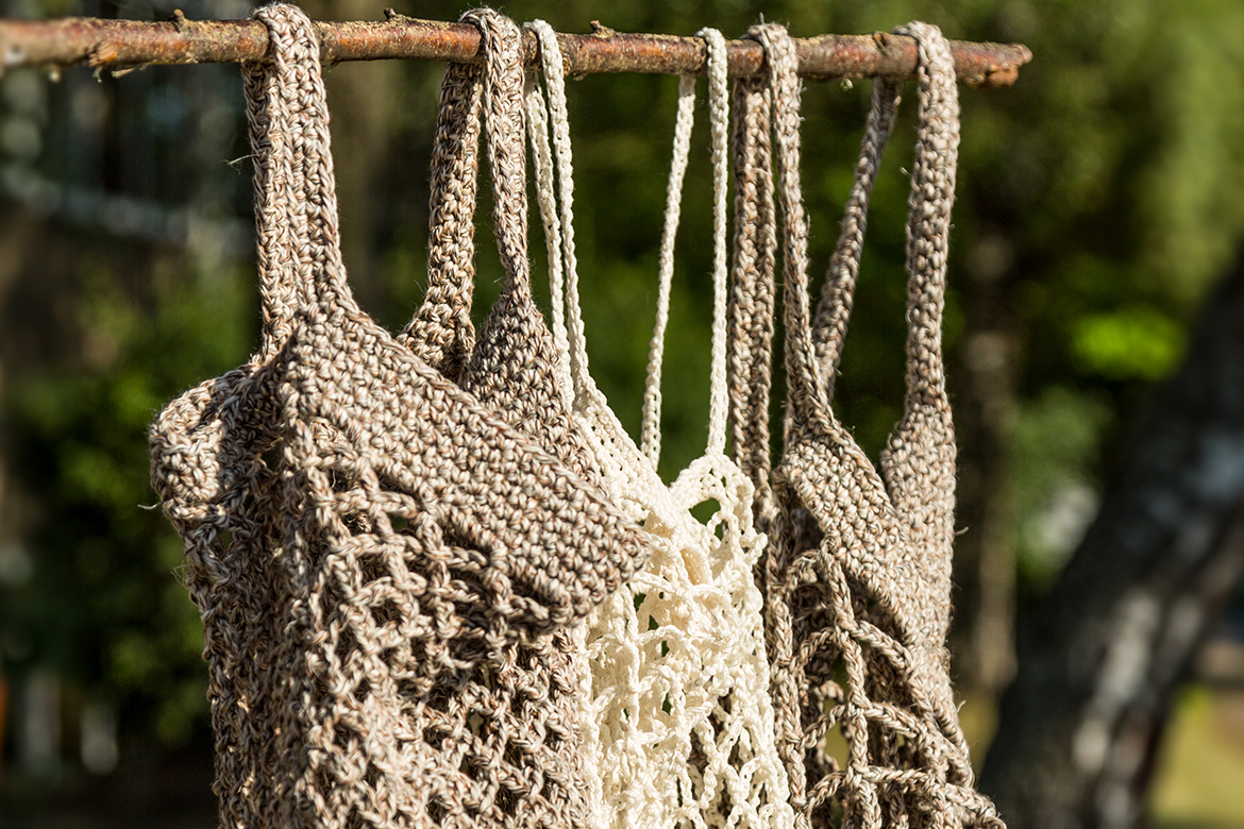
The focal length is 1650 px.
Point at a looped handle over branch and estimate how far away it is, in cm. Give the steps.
Location: (460, 192)
Edges: (446, 374), (498, 14)
Apparent size = sqrt((498 - 446)^2 + (374 - 14)^2) = 364 px
Actual size: about 21.0 cm
Depth = focal length * actual size / apparent size = 1650 * 21.0 / 364 = 95.2 cm
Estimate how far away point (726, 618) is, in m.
0.99
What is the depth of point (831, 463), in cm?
102.7
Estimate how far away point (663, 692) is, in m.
0.99
